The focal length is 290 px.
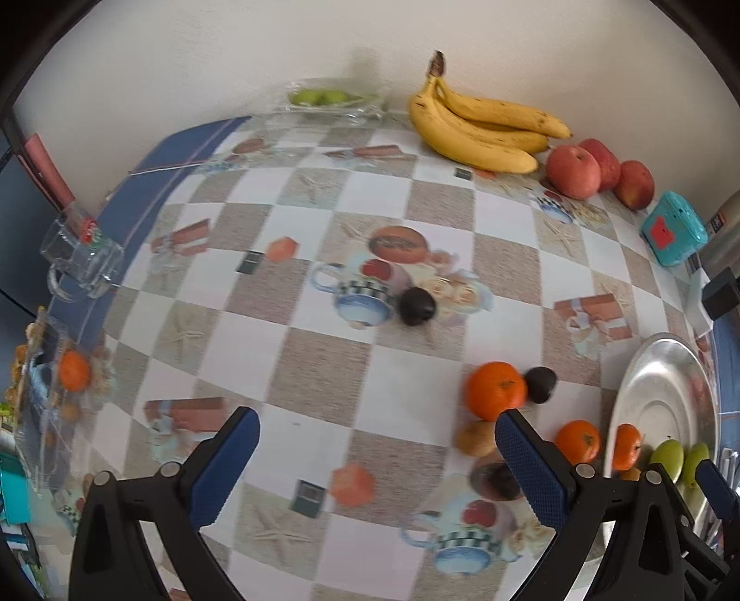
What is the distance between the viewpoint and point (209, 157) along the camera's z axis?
32.1 centimetres

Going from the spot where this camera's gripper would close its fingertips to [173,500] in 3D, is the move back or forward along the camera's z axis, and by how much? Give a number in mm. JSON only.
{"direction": "back", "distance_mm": 81}

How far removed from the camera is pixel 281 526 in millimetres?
151

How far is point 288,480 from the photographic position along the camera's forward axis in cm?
16.5

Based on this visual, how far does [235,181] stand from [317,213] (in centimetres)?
13.2

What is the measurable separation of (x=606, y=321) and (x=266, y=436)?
0.995 ft

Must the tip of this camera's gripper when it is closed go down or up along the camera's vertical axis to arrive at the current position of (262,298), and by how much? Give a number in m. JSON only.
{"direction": "up", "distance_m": 0.057}

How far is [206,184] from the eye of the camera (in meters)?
0.282

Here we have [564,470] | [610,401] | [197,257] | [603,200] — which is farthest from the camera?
[603,200]

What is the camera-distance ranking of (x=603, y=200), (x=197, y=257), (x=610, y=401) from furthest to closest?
(x=603, y=200), (x=197, y=257), (x=610, y=401)

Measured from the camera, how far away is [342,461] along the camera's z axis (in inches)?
6.73

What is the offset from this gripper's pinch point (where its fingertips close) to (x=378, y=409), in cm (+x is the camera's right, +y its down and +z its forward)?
(0.3, 2.1, 5.4)

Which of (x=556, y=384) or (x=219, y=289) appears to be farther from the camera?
(x=219, y=289)

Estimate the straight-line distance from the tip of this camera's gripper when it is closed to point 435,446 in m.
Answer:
0.074

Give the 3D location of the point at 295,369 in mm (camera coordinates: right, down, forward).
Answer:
(-57, 31, 197)

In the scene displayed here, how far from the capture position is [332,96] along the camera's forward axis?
0.313 m

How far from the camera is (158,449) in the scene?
16.9cm

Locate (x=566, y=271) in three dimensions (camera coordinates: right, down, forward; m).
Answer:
(0.181, -0.052, 0.222)

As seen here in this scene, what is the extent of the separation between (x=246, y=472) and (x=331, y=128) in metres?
0.417

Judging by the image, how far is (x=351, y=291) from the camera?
8.66 inches

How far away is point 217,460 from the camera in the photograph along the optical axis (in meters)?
0.072

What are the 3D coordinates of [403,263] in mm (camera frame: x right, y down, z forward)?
(24, -51, 229)

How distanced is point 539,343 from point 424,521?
0.156 m

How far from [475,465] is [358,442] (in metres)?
0.081

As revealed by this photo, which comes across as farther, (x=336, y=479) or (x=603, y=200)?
(x=603, y=200)

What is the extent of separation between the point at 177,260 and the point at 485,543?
1.223ft

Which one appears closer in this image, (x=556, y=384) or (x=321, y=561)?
(x=321, y=561)
